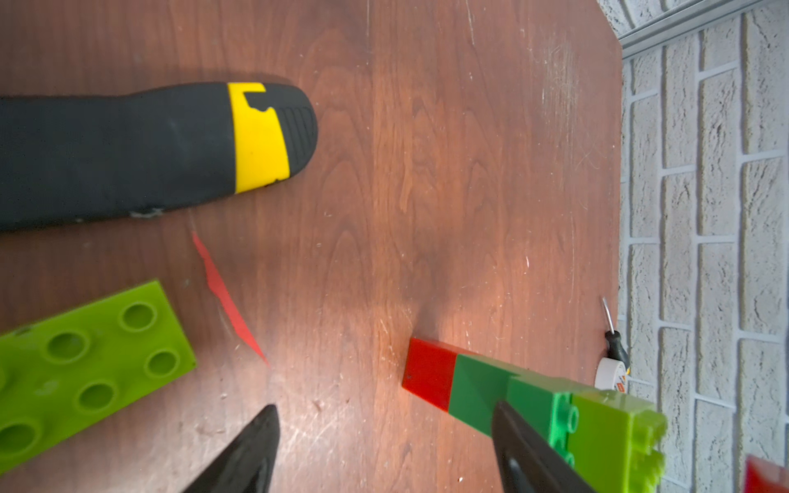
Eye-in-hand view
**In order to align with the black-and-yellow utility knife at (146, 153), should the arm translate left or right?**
left

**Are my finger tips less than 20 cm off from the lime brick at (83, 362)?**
yes

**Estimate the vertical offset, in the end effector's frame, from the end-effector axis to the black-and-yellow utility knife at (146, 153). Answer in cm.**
up by 7.5 cm

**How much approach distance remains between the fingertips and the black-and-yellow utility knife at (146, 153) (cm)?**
~3.2 cm

